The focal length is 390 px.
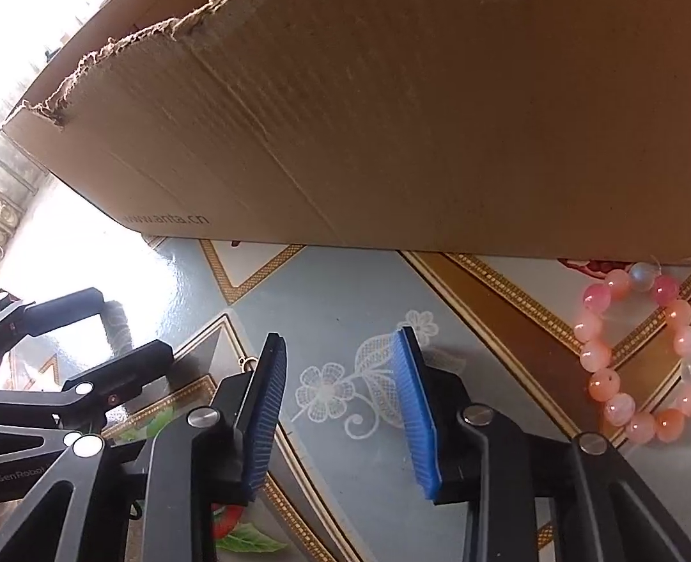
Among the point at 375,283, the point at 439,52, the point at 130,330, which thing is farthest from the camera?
the point at 130,330

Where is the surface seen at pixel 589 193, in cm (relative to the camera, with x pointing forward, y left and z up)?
(8.6, -6.3, 2.1)

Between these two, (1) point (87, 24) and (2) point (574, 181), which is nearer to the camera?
(2) point (574, 181)

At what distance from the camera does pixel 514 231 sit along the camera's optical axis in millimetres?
113

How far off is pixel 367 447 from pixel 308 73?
11.0 centimetres

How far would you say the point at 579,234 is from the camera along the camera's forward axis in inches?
4.07

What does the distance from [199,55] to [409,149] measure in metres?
0.055

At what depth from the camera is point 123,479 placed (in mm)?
66

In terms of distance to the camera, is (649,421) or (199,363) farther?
(199,363)

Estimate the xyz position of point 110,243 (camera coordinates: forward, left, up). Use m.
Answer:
(0.236, 0.161, 0.023)

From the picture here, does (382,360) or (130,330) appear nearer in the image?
(382,360)

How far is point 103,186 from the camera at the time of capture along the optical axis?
0.536 feet

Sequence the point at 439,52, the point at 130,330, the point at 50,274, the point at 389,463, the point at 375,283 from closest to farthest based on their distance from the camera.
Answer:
the point at 439,52 < the point at 389,463 < the point at 375,283 < the point at 130,330 < the point at 50,274

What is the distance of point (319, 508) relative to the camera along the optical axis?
0.384ft

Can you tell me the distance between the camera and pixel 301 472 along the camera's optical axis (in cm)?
12.5

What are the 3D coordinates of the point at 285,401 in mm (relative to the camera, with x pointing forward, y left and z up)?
(140, 22, -45)

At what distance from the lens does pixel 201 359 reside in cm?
16.3

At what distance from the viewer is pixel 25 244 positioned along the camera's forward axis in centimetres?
150.1

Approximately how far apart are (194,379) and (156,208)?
0.083 metres

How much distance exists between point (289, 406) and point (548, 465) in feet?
0.308

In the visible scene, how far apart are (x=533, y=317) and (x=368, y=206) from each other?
65 millimetres

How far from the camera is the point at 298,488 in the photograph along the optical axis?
0.123 metres

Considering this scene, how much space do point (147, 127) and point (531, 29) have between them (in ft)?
0.359
